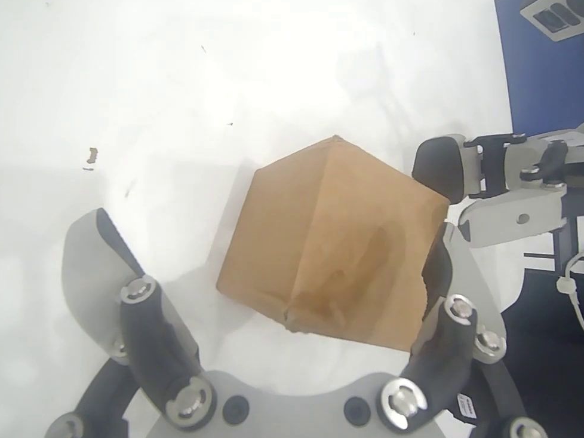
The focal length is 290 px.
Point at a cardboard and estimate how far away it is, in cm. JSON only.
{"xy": [334, 235], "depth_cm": 11.0}
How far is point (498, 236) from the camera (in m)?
0.137
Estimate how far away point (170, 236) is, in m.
0.156
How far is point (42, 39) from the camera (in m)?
0.128
